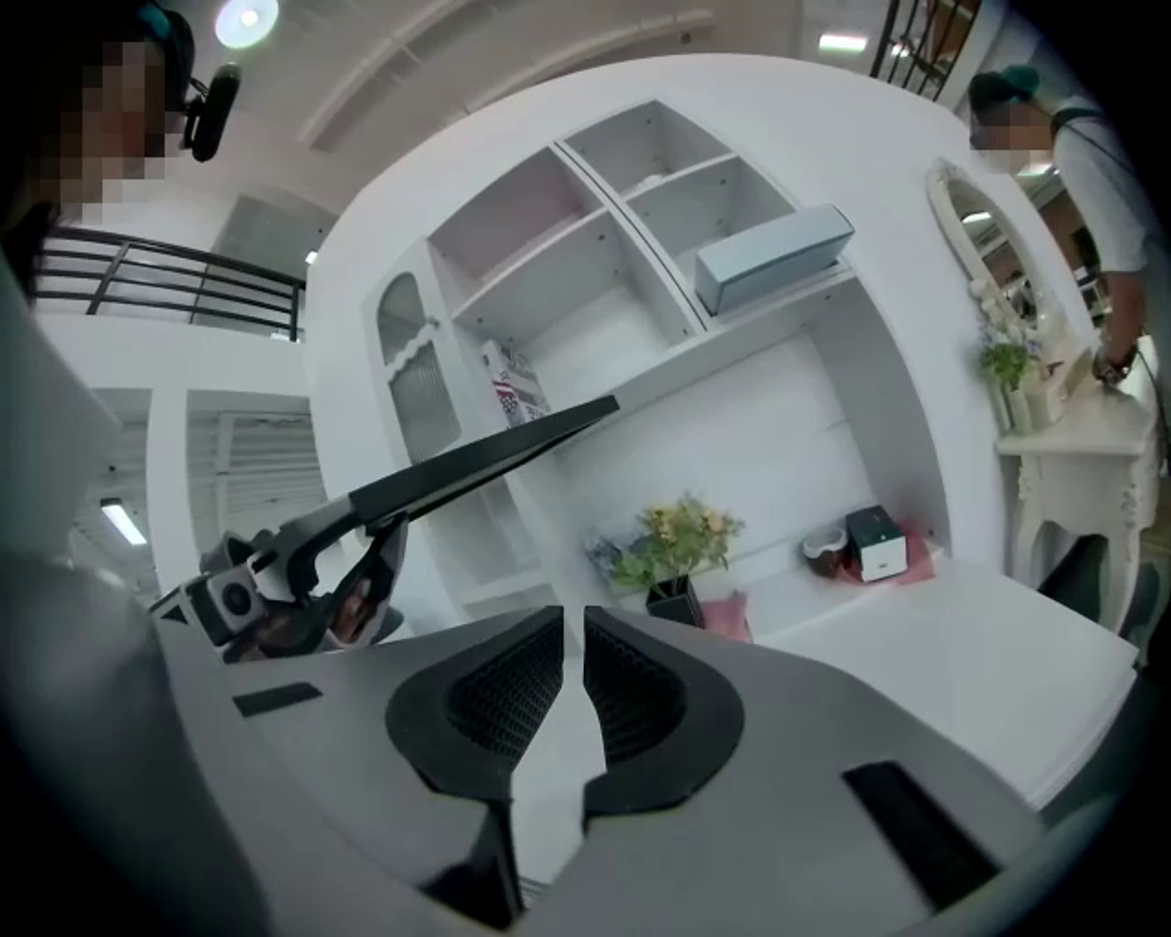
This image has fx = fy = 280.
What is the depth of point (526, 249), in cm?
74.4
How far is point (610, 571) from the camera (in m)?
0.627
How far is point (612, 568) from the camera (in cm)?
62.5
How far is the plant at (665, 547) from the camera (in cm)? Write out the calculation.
Physical size ≈ 30.5 cm
Opposite edges: (609, 573), (732, 517)
Size in pixels = √((732 − 609)² + (573 − 517)²) = 135 px
Distance = focal length × physical size ÷ size in pixels = 280 × 30.5 ÷ 135 = 63.3 cm
